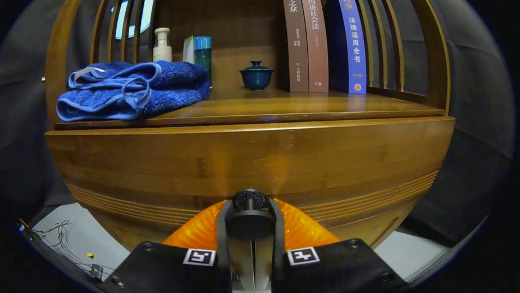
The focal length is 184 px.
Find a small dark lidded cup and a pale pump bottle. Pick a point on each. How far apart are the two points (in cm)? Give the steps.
Small dark lidded cup: at (257, 75), depth ≈ 35.6 cm
Pale pump bottle: at (162, 45), depth ≈ 32.9 cm
Offset in the image plane ≈ 22.3 cm
Depth offset = 35.6 - 32.9 = 2.7 cm
Distance = sqrt(offset in the image plane^2 + depth offset^2) = sqrt(22.3^2 + 2.7^2) = 22.5 cm
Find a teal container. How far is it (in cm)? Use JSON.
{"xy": [203, 50], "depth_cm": 33.8}
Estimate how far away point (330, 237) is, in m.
0.08
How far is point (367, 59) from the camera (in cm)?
30.5
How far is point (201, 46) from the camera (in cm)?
33.3
